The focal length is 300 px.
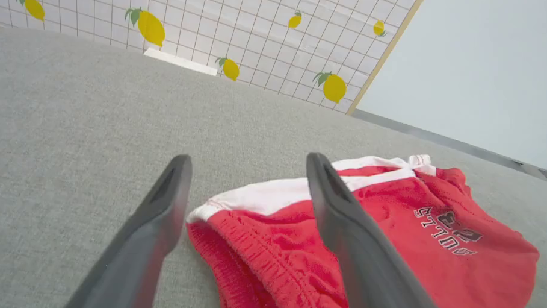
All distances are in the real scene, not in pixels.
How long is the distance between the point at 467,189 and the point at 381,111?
35.54 inches

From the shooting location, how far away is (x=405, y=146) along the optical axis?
43.5 cm

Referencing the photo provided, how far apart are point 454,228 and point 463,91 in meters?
1.064

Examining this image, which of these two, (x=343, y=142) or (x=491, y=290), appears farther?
(x=343, y=142)

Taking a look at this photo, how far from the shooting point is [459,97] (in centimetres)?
117.8

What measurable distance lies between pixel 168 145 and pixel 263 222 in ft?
0.374

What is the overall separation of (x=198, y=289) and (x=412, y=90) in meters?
1.168

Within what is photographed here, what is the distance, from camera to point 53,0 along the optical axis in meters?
0.716

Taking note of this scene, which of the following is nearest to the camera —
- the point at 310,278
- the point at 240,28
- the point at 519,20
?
the point at 310,278

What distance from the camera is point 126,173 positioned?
21.3 cm

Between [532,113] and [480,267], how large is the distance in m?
1.336

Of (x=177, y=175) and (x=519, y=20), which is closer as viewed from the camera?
(x=177, y=175)

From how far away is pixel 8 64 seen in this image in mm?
260

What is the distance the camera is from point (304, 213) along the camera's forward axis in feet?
0.714

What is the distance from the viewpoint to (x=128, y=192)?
201 millimetres

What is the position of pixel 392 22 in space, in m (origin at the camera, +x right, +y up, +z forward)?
(0.326, 0.363, 0.826)

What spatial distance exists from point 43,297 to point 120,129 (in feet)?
0.470

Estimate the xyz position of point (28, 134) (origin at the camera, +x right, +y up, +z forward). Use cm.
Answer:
(-19.3, 1.5, 20.6)

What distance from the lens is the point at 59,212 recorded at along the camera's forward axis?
173mm

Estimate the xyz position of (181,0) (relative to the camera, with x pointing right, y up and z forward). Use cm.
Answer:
(-24.8, 41.6, 74.7)

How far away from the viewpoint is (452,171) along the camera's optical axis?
34.6cm

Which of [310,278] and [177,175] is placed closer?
[177,175]

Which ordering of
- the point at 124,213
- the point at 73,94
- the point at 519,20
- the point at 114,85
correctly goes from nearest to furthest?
the point at 124,213, the point at 73,94, the point at 114,85, the point at 519,20
